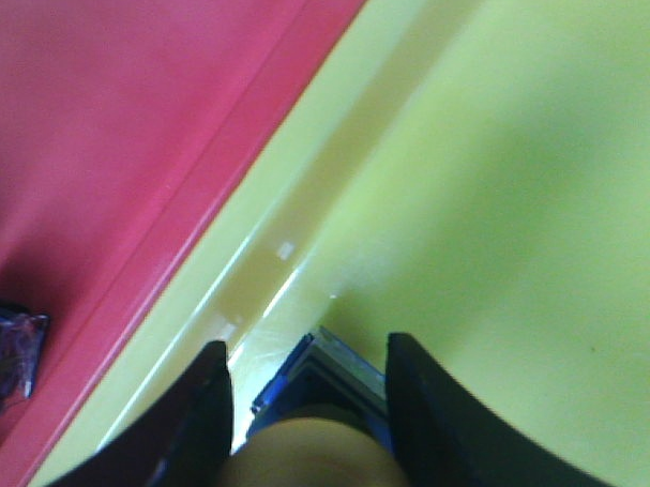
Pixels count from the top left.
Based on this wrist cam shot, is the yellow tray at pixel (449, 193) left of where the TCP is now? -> Nope
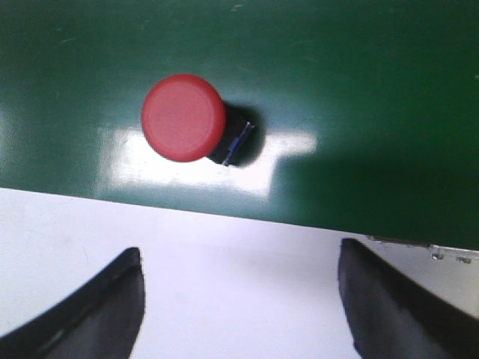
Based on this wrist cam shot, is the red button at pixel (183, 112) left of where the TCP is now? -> Yep
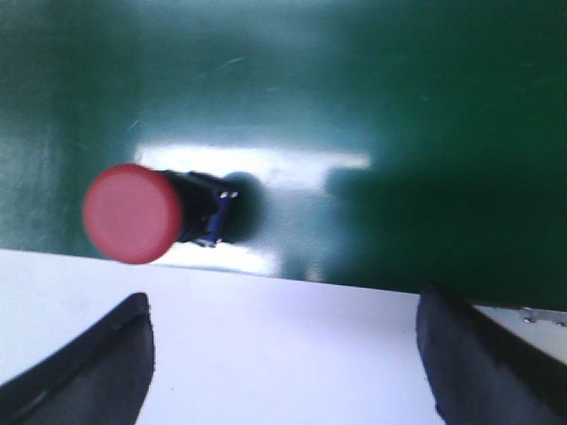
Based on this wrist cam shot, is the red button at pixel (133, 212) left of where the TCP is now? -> Yep
